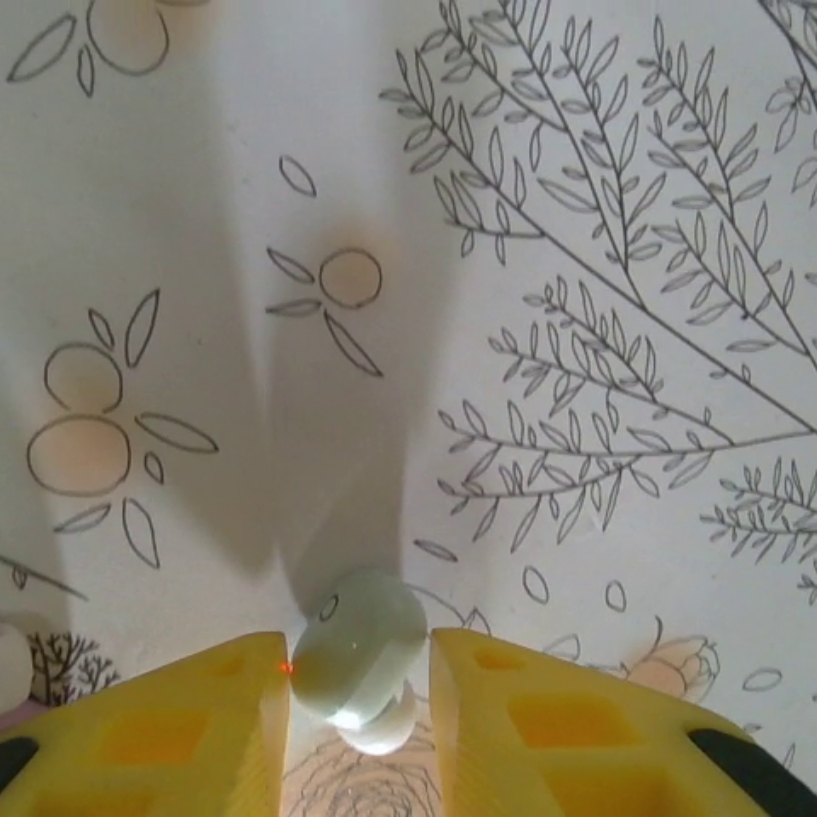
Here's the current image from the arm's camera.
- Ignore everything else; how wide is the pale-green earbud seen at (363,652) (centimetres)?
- 1.6 cm
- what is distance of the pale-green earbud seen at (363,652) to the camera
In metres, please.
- 0.092 m
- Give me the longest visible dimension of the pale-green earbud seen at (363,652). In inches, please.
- 0.9 in
